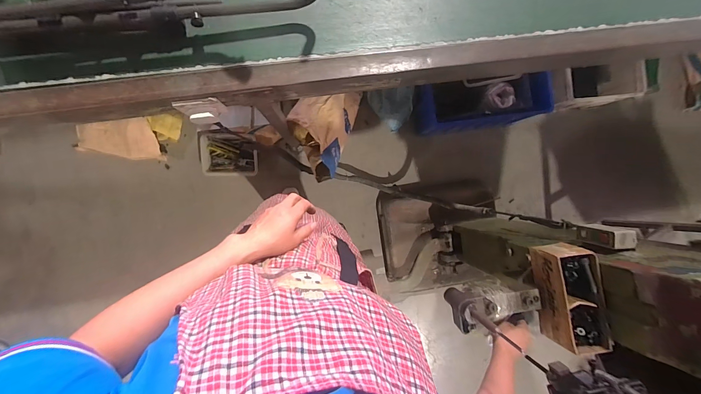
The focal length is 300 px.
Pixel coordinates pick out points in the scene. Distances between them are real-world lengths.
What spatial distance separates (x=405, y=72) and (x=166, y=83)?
1.549 feet

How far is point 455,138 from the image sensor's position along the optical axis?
53.19 inches

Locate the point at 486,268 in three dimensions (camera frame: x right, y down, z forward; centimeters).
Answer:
(46.7, 24.7, 104.0)

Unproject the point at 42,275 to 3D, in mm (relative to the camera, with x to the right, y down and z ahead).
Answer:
(-1311, 333, 1288)

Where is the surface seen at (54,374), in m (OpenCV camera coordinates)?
(-0.214, 0.129, 0.219)

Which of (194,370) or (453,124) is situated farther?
(453,124)

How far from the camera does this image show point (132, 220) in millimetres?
1325

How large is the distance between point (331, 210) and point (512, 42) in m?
0.982

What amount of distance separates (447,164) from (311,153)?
2.147 ft

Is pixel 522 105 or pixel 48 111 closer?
pixel 48 111

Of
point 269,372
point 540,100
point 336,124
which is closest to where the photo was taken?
point 269,372

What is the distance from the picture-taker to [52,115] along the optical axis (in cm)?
58.7

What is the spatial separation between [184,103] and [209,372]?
558 mm

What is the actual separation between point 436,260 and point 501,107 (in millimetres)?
687

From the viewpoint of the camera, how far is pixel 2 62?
1.856 ft

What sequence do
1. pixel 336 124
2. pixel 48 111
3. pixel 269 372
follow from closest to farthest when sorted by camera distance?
1. pixel 269 372
2. pixel 48 111
3. pixel 336 124

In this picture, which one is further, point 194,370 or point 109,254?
point 109,254

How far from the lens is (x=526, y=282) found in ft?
2.253

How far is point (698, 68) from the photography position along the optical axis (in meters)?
1.333

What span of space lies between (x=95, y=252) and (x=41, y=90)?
1014 mm

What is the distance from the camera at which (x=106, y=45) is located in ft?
1.953

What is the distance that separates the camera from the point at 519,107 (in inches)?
49.85

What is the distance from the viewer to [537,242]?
0.823 metres
